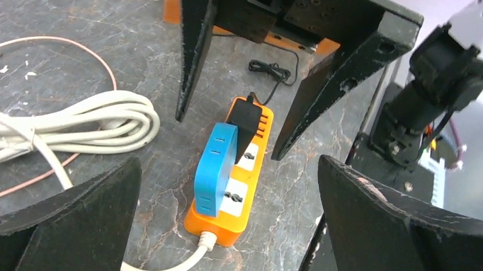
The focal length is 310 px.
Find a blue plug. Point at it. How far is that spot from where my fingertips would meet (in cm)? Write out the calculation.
Where the fingertips would meet: pixel (228, 163), depth ≈ 14.9 cm
Blue plug: pixel (217, 159), depth ≈ 21.4 cm
Forward = object depth − fingertip depth = 21.4 − 14.9 = 6.5 cm
Right of the fingertips ≈ -0.8 cm
Down from the fingertips ≈ 0.5 cm
Straight-line distance = √(forward² + right² + down²) = √(6.5² + (-0.8)² + 0.5²) = 6.6 cm
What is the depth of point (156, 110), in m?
0.341
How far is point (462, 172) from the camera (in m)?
0.450
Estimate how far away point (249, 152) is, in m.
0.301
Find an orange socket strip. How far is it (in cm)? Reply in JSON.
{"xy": [226, 225], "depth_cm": 24.6}
